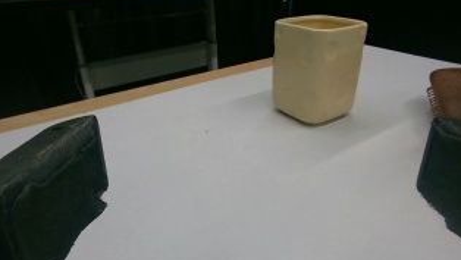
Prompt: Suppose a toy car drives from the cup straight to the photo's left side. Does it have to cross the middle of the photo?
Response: yes

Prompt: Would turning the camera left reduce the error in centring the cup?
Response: no

